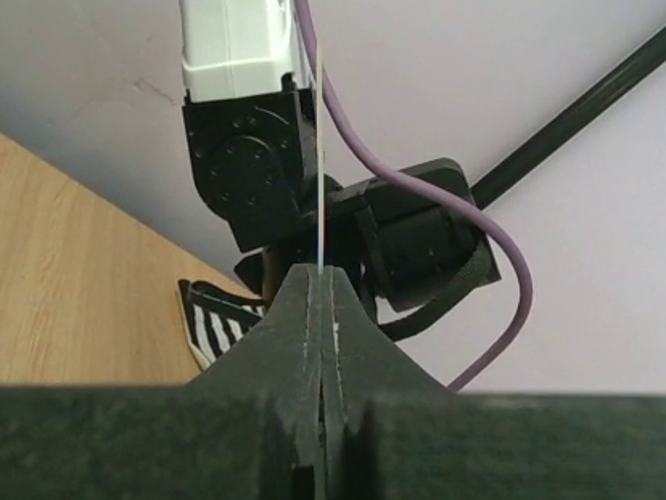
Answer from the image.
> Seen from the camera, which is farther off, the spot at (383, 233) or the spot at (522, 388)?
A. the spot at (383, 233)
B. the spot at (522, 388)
B
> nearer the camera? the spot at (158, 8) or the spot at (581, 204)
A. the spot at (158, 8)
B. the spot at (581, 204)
A
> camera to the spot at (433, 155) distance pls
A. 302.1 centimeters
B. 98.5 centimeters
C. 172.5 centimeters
B
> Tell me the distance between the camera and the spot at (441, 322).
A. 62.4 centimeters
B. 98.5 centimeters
B
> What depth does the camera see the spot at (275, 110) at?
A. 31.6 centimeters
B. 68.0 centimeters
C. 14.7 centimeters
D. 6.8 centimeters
A
